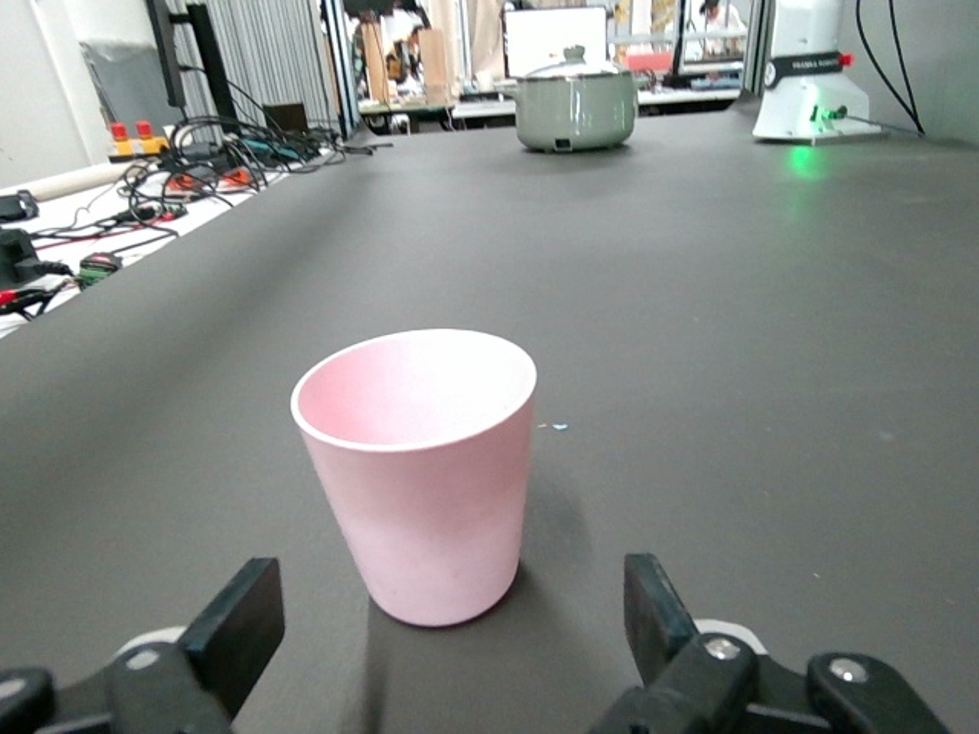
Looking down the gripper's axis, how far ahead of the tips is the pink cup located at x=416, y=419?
2.5 inches
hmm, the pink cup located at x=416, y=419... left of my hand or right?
left
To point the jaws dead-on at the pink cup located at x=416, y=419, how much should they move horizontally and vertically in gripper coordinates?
left 0.8 inches, up 1.5 inches
